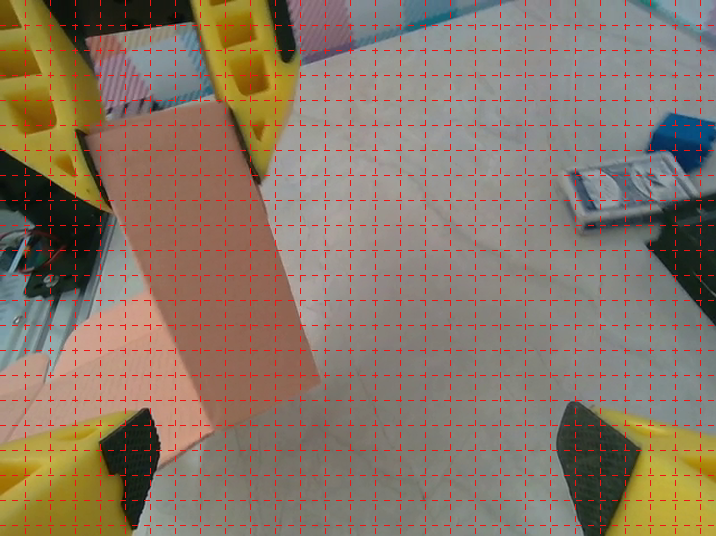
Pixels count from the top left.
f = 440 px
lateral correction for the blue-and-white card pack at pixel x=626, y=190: Right
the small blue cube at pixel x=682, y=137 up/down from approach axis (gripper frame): 1.2 centimetres up
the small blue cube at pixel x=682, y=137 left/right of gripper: Right
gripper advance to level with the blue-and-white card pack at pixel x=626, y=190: 28.0 centimetres
